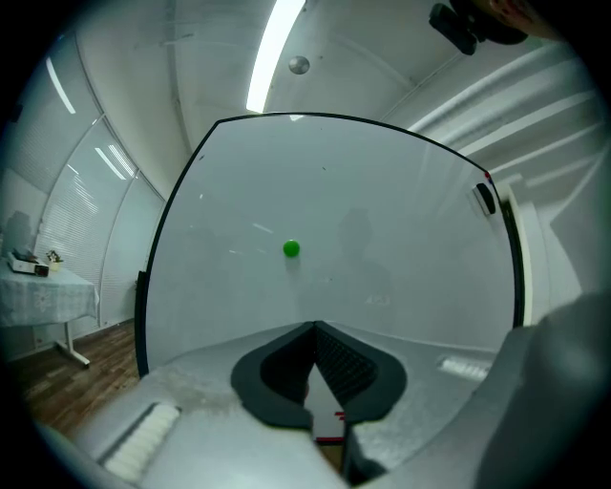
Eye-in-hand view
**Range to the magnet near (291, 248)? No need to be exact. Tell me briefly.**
The distance between the lens and the magnet near (291, 248) is 26 cm.

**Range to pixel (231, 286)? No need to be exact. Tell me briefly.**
The distance between the lens and pixel (231, 286) is 24 cm.

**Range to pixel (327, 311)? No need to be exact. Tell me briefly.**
The distance between the lens and pixel (327, 311) is 23 cm.

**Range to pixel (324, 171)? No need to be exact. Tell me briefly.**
The distance between the lens and pixel (324, 171) is 30 cm.

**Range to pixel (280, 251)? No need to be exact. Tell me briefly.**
The distance between the lens and pixel (280, 251) is 26 cm.

